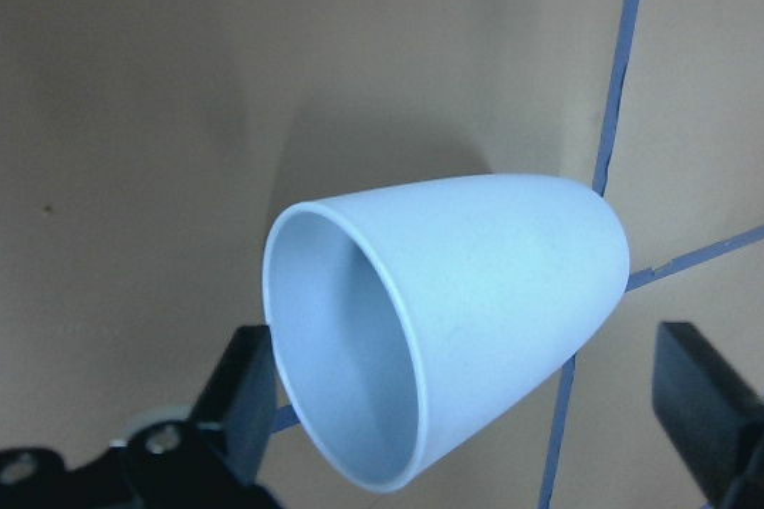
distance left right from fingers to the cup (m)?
Left by 0.009 metres.
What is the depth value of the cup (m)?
Approximately 0.157 metres.
